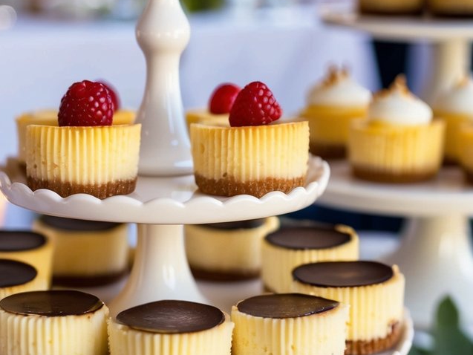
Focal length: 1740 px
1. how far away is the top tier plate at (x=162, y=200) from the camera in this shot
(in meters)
0.647 m
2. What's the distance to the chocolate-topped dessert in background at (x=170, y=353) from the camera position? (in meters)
0.647 m
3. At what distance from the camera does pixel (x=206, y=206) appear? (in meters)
0.648 m
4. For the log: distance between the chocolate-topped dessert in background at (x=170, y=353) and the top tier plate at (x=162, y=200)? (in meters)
0.057 m
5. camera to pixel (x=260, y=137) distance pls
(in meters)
0.687 m
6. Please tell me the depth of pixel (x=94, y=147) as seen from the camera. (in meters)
0.676 m
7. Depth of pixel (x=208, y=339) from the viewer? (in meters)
0.652 m
